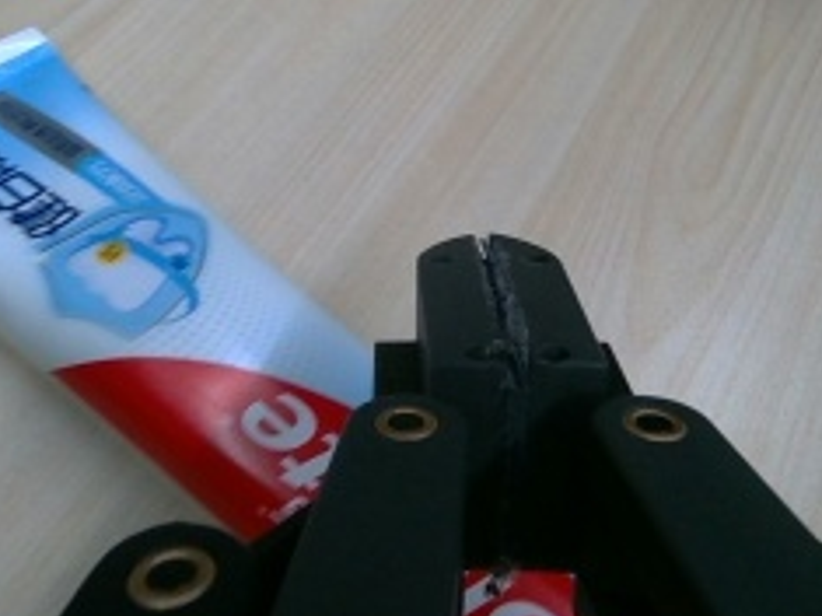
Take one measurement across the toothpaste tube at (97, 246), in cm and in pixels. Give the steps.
Real size ≈ 4.2 cm
Edges: (19, 346), (160, 168)
Apparent size = √((160 − 19)² + (346 − 168)²) = 227 px
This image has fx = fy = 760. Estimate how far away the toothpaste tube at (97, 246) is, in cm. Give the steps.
Depth = focal length × real size / apparent size = 760 × 4.2 / 227 = 14.1 cm
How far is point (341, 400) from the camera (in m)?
0.127
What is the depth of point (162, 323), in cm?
12.9
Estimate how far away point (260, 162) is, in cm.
18.1
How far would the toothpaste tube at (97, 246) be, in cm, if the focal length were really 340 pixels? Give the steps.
Depth = focal length × real size / apparent size = 340 × 4.2 / 227 = 6.3 cm
